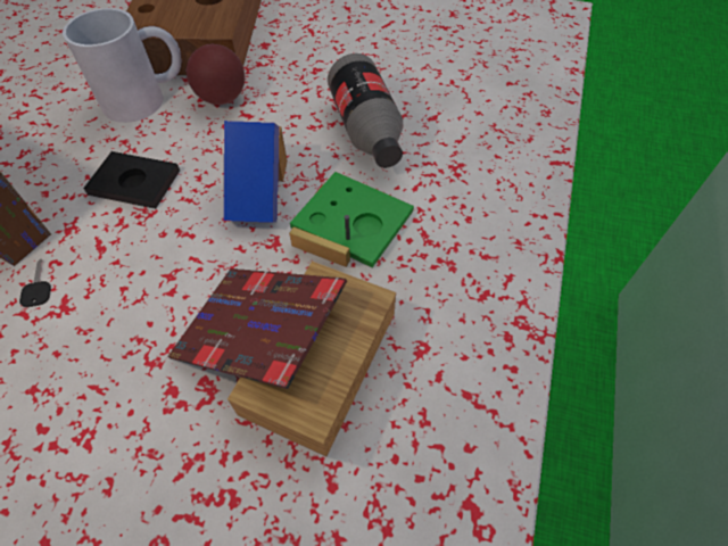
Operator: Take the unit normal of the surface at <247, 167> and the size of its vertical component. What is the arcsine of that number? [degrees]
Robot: 49 degrees
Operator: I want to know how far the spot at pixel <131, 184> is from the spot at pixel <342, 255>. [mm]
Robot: 254 millimetres
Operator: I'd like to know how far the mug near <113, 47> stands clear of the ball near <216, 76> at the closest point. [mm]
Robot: 13 millimetres
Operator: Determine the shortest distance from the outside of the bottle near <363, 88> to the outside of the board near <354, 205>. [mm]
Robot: 23 millimetres
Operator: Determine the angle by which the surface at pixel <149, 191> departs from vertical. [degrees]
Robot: 89 degrees
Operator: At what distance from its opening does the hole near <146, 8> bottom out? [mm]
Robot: 10 millimetres
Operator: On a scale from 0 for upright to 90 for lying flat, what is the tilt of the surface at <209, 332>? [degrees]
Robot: 65 degrees
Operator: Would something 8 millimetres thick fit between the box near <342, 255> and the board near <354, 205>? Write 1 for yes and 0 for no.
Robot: 0
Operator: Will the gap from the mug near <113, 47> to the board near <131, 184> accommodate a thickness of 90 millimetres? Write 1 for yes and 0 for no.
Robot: 0
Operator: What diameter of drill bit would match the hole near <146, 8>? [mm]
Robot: 22 millimetres
